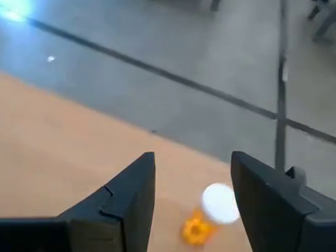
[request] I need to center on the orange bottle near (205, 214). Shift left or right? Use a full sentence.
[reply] The lateral correction needed for the orange bottle near (205, 214) is to the right.
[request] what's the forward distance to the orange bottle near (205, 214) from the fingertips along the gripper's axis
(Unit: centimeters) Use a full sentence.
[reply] The axial distance from the jaws to the orange bottle near (205, 214) is 4.0 cm.
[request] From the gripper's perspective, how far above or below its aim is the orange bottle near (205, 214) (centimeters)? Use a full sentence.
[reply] Looking through the wrist camera, the vertical separation between the gripper's forward line and the orange bottle near (205, 214) is 6.2 cm down.
